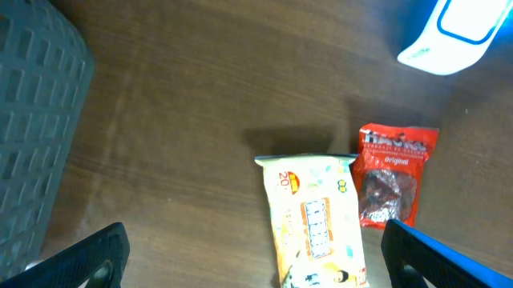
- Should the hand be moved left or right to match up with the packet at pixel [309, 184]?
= right
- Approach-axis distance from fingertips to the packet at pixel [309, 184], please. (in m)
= 0.213
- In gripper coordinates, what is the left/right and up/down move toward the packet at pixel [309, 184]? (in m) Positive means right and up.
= [0.068, -0.125]
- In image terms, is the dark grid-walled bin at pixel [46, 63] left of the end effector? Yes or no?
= yes
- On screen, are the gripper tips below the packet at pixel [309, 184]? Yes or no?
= yes
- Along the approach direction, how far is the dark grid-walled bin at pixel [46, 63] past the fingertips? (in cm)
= 17.6
